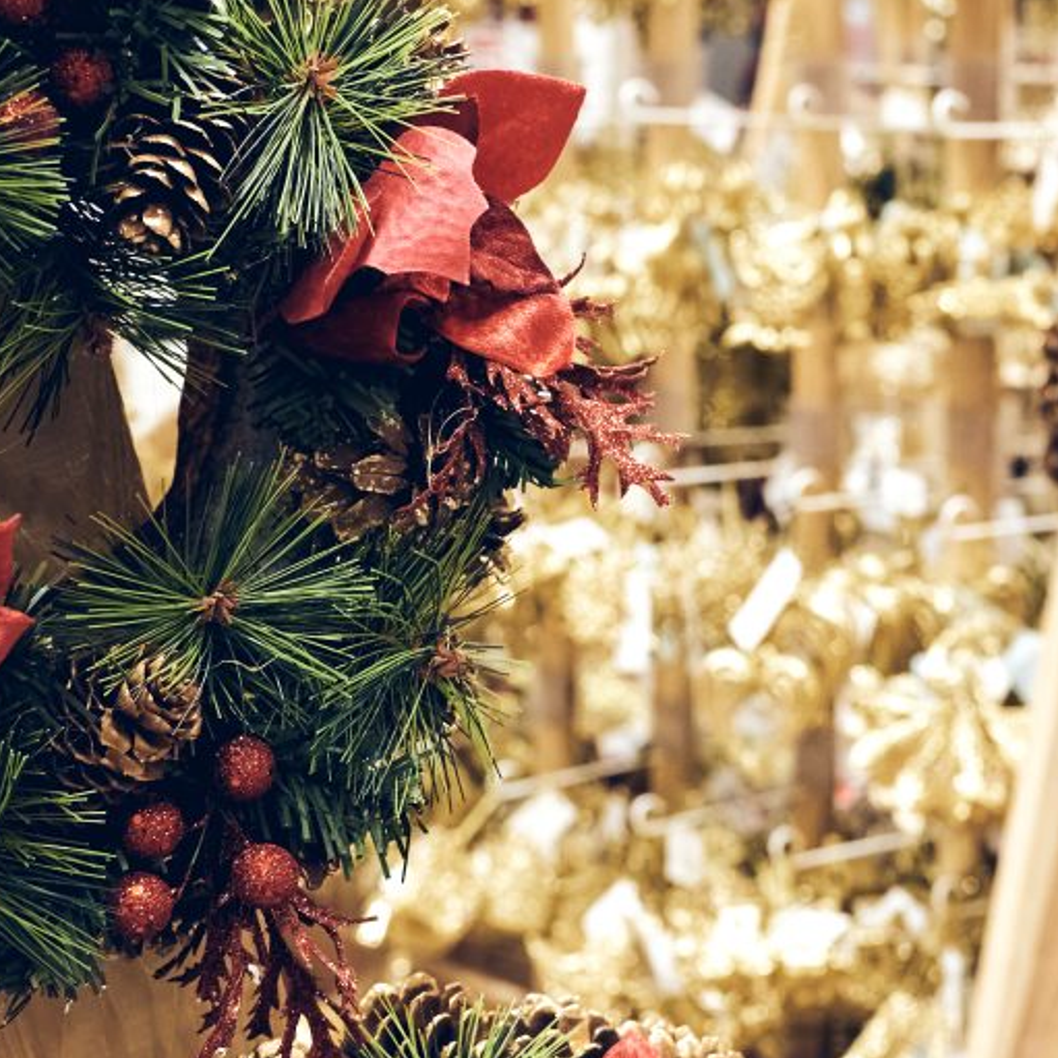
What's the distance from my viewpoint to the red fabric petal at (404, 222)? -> Approx. 66.5 centimetres.
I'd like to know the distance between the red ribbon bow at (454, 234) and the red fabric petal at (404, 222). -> Approx. 1.3 centimetres.
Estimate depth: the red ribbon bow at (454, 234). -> Approx. 66.3 centimetres.
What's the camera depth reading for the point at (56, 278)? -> Approx. 66.1 centimetres.
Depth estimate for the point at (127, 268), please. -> Approx. 65.9 centimetres.
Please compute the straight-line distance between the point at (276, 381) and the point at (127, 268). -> Approx. 5.3 centimetres.
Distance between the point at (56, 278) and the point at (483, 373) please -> Approx. 11.1 centimetres.
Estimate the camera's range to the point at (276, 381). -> Approx. 69.1 centimetres.
